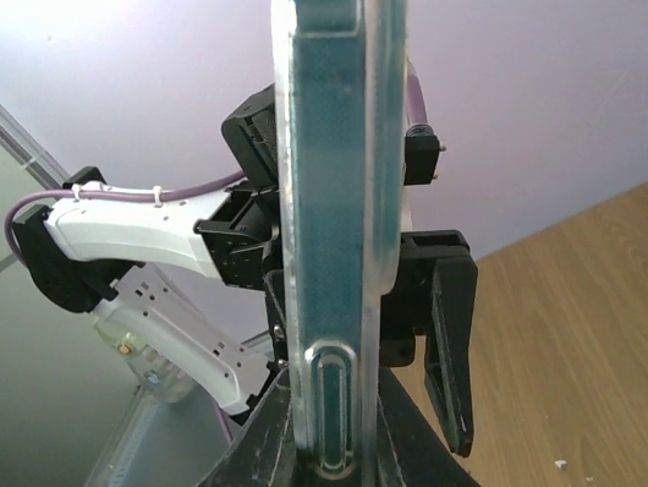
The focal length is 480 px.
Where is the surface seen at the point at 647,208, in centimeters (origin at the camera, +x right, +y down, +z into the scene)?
(42.5, -4.6, 61.3)

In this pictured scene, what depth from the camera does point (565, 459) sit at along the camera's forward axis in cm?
44.3

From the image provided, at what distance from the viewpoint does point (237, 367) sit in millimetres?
544

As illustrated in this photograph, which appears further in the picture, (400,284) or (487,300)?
(487,300)

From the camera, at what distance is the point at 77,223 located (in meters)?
0.414

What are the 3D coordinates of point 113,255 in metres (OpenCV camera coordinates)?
(-0.186, 0.010, 0.424)

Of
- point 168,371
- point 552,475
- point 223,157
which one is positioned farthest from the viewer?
point 168,371

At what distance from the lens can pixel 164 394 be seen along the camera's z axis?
0.934m

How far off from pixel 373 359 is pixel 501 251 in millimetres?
713

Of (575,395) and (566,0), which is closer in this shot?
(575,395)

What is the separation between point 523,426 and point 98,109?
714 millimetres

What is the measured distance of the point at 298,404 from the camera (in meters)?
0.063

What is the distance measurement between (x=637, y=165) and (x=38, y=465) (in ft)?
4.904

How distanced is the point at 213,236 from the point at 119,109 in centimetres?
48.4

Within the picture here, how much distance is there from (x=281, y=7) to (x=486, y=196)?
0.746m

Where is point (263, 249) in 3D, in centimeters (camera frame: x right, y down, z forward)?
(-3.8, 0.3, 30.4)

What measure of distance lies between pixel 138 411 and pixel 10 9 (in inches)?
29.81

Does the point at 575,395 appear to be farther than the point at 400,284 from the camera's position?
Yes

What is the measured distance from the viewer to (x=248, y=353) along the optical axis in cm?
56.7

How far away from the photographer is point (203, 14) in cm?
64.1

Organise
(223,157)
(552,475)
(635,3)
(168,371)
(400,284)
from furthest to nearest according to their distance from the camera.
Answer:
(168,371)
(223,157)
(635,3)
(552,475)
(400,284)

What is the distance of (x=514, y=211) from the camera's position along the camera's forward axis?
75.0 centimetres

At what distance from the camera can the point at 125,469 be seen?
866 mm
